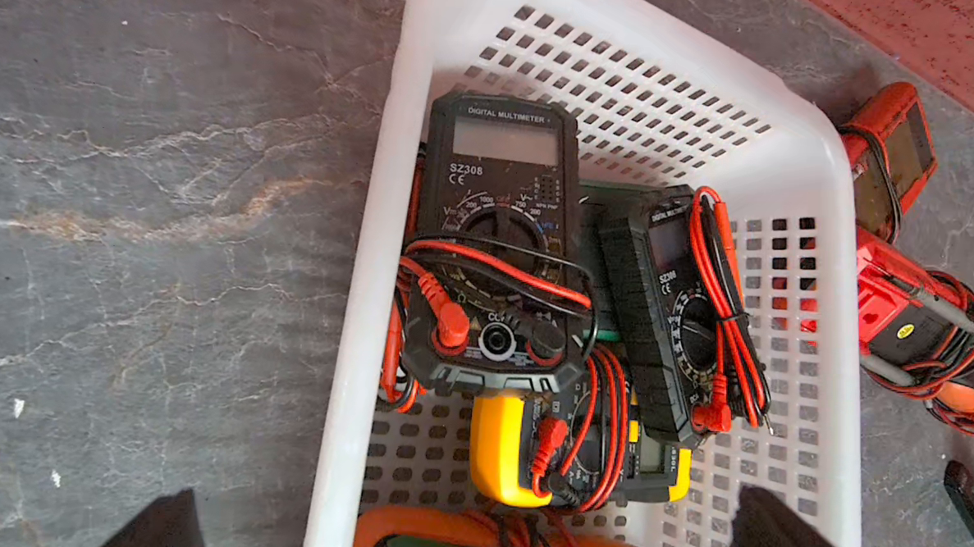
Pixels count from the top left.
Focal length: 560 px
If the black multimeter located at x=666, y=317 is the target, which direction of camera turn would worsen the aim, right or left?
left
A lid slides in horizontally and hides the black multimeter located at x=666, y=317 only after hiding the orange multimeter located at x=890, y=153. From which side of the image does it enter: right or left?
right
